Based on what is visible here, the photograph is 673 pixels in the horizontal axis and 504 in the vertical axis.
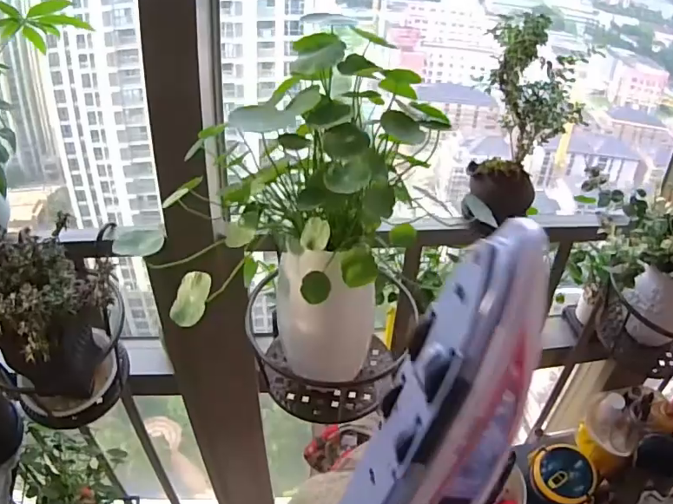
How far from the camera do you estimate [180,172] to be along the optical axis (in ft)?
2.038

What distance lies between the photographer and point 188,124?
0.594m

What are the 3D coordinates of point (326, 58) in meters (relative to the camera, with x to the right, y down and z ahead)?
(-0.009, -0.153, 0.406)

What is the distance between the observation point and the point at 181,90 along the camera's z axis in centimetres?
56.6

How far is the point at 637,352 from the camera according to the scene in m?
0.783

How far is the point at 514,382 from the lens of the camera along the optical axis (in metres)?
0.176

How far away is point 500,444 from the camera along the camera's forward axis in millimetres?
187

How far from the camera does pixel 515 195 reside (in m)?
0.704

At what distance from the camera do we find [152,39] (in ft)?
1.726

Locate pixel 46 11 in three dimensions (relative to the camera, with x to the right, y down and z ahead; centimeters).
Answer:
(-35.4, -28.8, 53.1)

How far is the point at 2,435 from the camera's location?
0.687 meters
